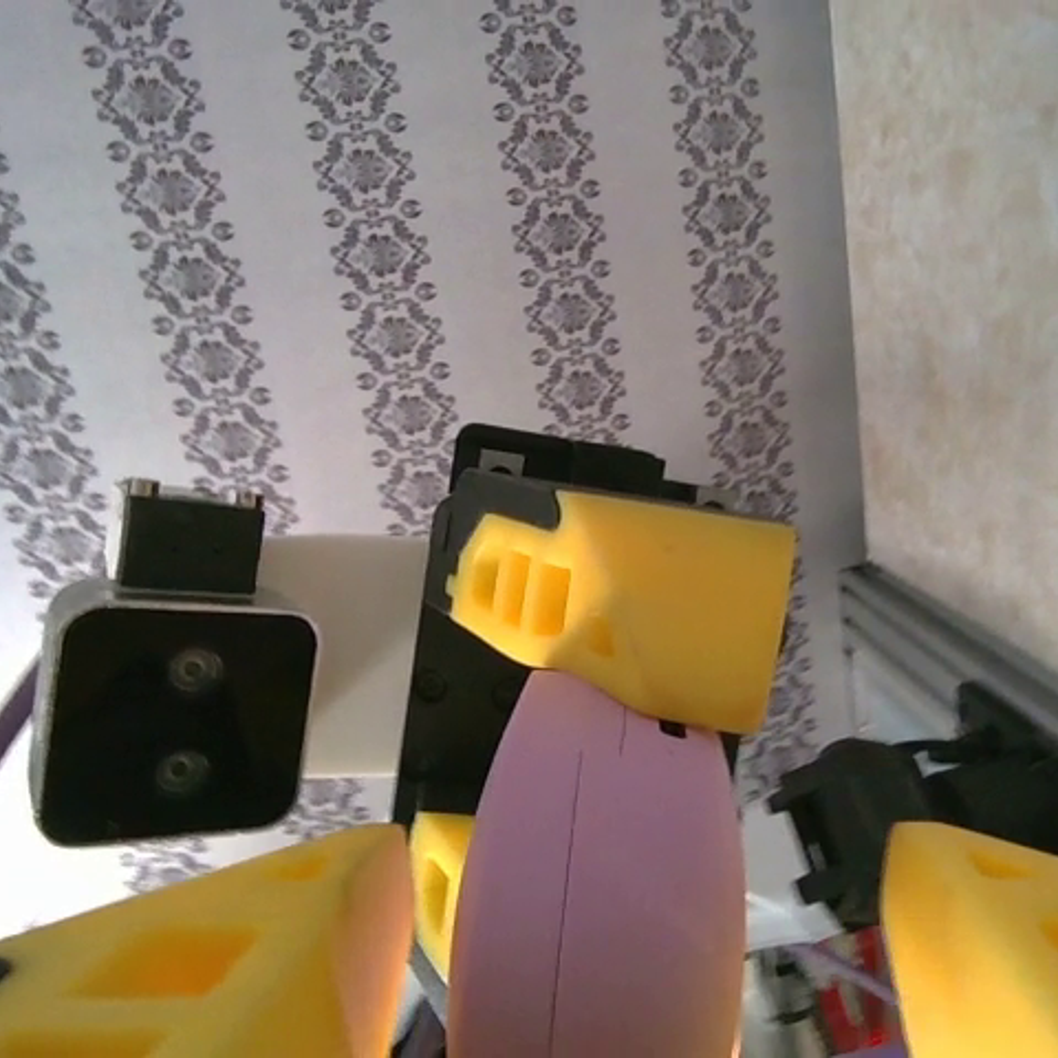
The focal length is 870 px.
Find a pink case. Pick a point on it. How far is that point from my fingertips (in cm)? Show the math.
Where the fingertips would meet: pixel (650, 865), depth ≈ 9.3 cm
Pink case: pixel (602, 902), depth ≈ 7.7 cm
Forward = object depth − fingertip depth = 7.7 − 9.3 = -1.6 cm
Right of the fingertips ≈ -0.4 cm
Down from the fingertips ≈ -0.3 cm
Total distance = √(forward² + right² + down²) = √((-1.6)² + (-0.4)² + (-0.3)²) = 1.7 cm
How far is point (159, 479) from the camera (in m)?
0.65
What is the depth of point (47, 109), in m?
0.59
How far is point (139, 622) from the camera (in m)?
0.14
